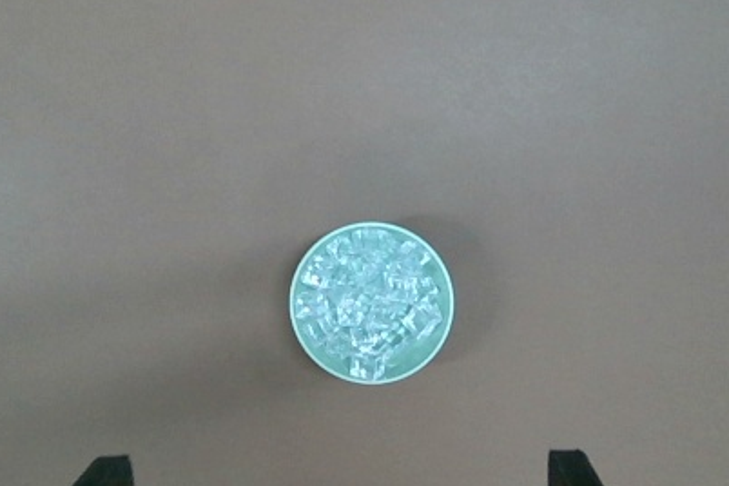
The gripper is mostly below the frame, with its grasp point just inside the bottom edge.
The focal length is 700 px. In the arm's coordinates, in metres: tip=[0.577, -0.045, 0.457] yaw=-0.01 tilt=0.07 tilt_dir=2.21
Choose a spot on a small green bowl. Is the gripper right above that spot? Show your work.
Small green bowl: at (417, 352)
Spot straight below the gripper: (392, 248)
Error right in the picture ≈ 0.021 m
Error up in the picture ≈ -0.086 m
Picture right, in the arm's axes = (cos(yaw), sin(yaw)) = (cos(-0.01), sin(-0.01)) = (1.000, -0.010)
Picture up, in the arm's axes = (-sin(yaw), cos(yaw)) = (0.010, 1.000)
Move = error right × picture right + error up × picture up = 0.021 × (1.000, -0.010) + (-0.086) × (0.010, 1.000) = (0.020, -0.086) m
Target = tip + move = (0.577, -0.045) + (0.020, -0.086) = (0.597, -0.131) m
Distance to move = √(0.020² + (-0.086)²) = 0.088 m
Lined up (within 0.02 m)? 0.088 ≥ 0.02, so no
